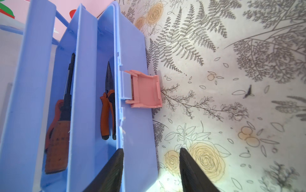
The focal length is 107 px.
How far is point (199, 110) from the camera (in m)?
0.14
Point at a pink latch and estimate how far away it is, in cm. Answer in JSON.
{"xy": [145, 89], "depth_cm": 15.1}
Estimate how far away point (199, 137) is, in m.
0.13
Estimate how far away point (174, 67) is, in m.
0.17
